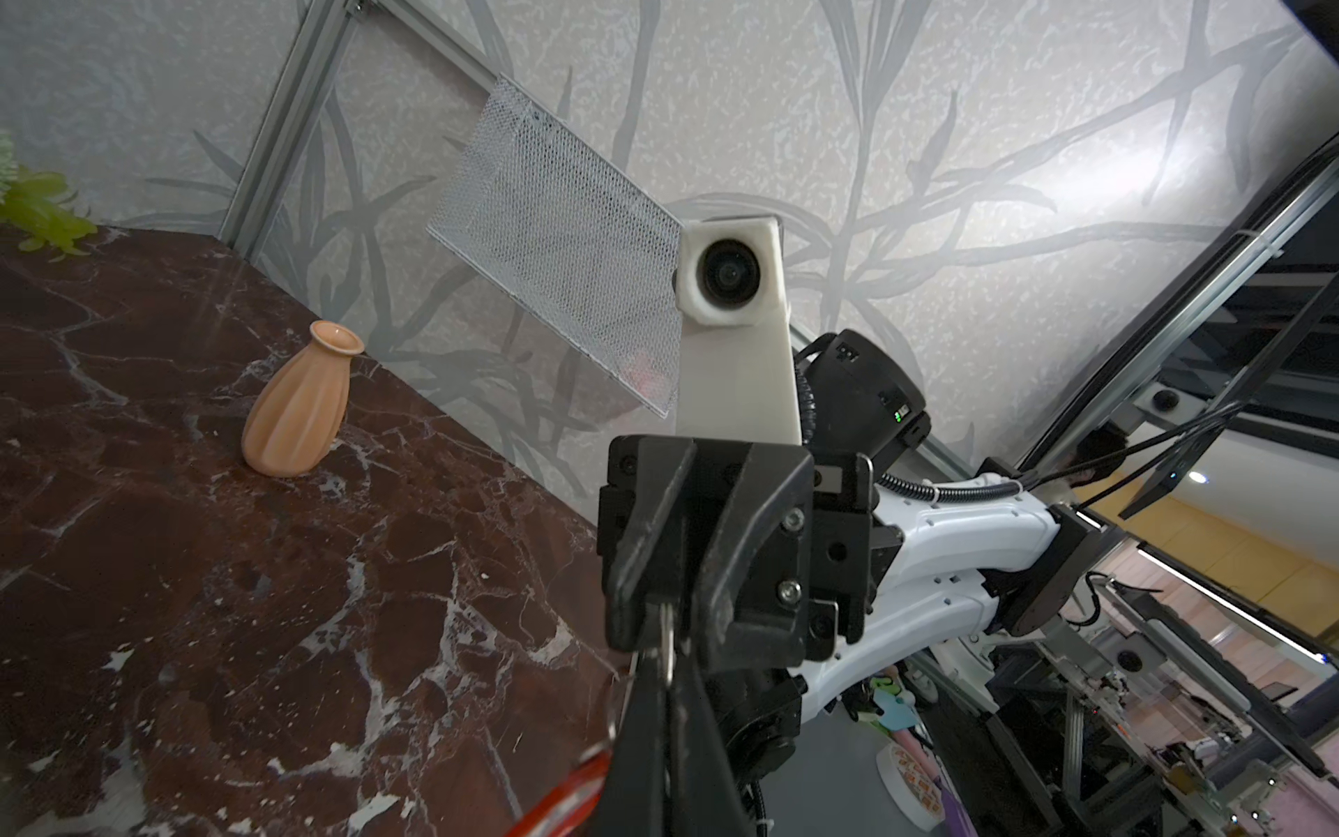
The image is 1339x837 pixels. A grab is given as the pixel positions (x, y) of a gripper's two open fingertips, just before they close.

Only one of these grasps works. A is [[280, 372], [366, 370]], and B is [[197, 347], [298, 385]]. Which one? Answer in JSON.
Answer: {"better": "A", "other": "misses"}

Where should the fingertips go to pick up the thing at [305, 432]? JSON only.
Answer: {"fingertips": [[278, 352], [361, 386]]}

